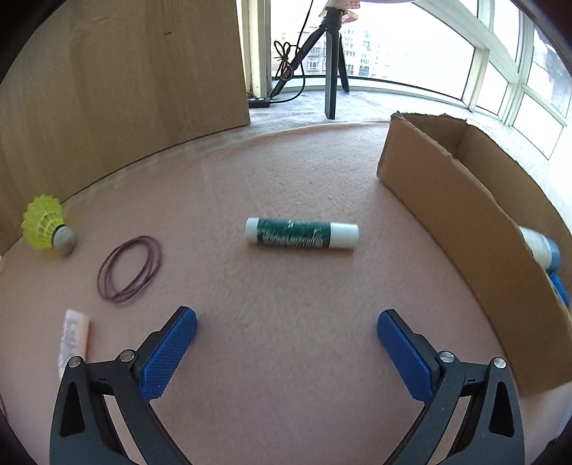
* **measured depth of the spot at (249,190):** 0.17 m.
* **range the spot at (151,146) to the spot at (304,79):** 0.32 m.
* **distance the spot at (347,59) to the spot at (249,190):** 0.46 m.
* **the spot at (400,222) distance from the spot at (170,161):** 0.24 m.
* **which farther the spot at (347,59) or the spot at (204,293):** The spot at (347,59).
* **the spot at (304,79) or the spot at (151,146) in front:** The spot at (151,146).
